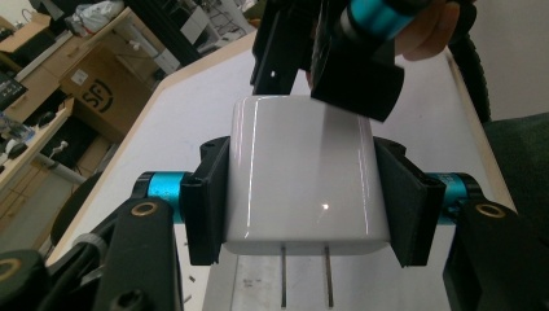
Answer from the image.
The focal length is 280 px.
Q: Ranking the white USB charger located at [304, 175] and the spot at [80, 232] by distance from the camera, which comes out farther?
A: the spot at [80, 232]
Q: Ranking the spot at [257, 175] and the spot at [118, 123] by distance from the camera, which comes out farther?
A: the spot at [118, 123]
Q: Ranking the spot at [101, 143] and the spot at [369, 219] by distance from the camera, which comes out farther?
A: the spot at [101, 143]
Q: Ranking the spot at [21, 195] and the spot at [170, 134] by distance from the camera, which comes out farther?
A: the spot at [21, 195]
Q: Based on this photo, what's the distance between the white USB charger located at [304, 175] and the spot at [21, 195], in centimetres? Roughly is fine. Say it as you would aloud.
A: two hundred two centimetres
